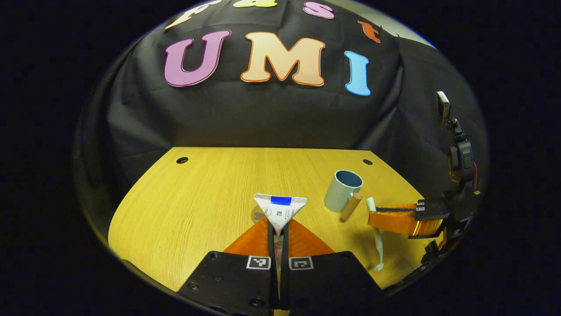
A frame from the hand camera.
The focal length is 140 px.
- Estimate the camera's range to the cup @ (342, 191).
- around 30.0 centimeters
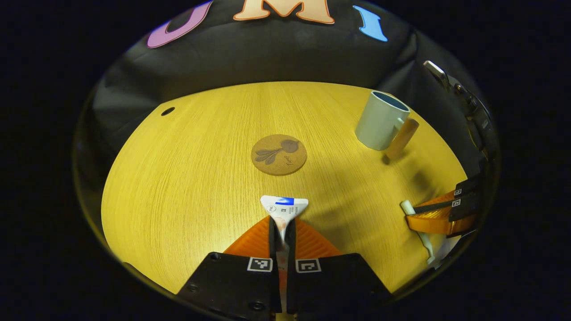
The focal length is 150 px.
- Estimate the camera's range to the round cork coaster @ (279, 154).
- around 23.0 centimeters
